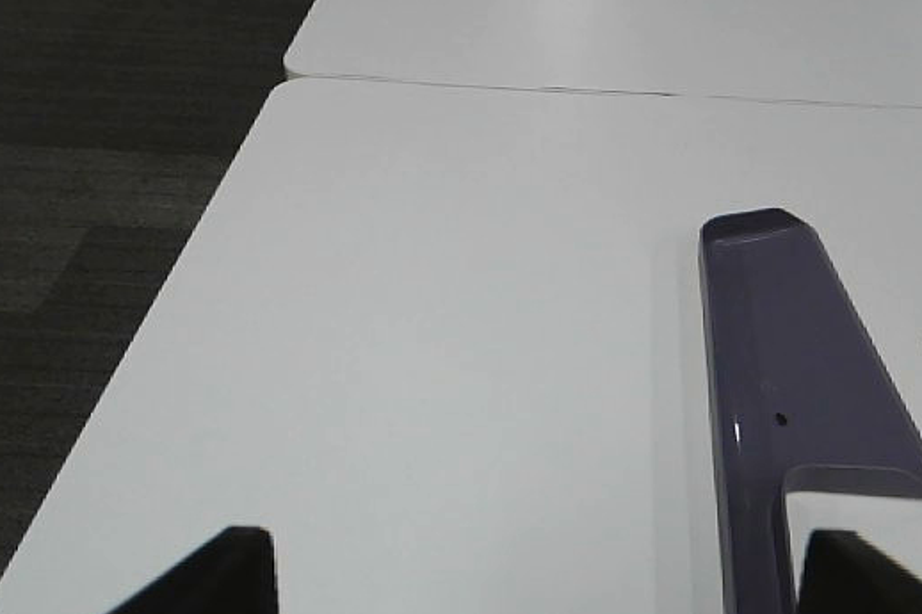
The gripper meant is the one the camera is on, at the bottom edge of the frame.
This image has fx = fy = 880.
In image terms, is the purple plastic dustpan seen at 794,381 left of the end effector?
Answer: No.
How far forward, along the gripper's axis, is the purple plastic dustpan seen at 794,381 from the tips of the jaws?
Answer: Something like 34.5 centimeters.
